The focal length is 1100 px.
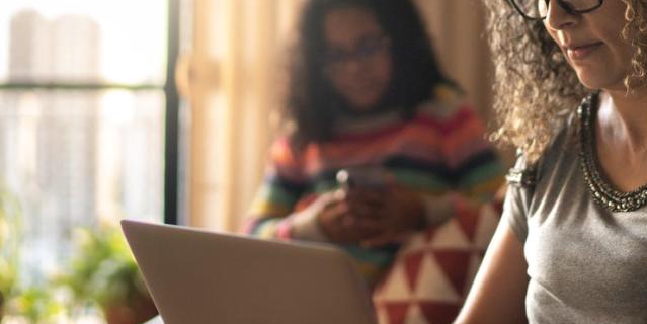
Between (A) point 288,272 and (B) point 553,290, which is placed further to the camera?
(B) point 553,290

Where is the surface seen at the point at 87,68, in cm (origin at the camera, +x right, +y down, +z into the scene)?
(-113, -45, 532)

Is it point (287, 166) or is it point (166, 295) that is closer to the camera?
point (166, 295)

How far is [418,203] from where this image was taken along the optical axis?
2.20 meters

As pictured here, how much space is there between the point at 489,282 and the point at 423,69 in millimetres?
1189

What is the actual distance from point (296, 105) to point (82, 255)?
8.07 ft

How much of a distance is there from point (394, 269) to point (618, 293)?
0.91 m

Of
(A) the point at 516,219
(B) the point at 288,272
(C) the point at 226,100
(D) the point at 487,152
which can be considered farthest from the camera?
(C) the point at 226,100

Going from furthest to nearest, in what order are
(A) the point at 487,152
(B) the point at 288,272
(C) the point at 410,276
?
(A) the point at 487,152 → (C) the point at 410,276 → (B) the point at 288,272

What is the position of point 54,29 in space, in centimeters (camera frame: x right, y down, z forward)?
(-127, -63, 528)

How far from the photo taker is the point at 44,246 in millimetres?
5548

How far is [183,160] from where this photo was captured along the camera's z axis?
4153 millimetres

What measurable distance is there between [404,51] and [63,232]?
3.45 metres

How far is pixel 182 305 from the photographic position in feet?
3.66

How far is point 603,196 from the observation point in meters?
1.20

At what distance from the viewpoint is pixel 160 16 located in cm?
500

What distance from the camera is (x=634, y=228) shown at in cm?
114

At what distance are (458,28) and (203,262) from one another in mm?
2840

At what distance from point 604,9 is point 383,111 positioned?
1.30 m

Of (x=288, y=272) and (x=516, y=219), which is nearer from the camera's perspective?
(x=288, y=272)

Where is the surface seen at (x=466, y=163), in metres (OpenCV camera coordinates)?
(0.31, 0.00, 2.36)

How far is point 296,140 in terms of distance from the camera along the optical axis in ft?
8.18

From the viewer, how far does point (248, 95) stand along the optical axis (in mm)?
3796
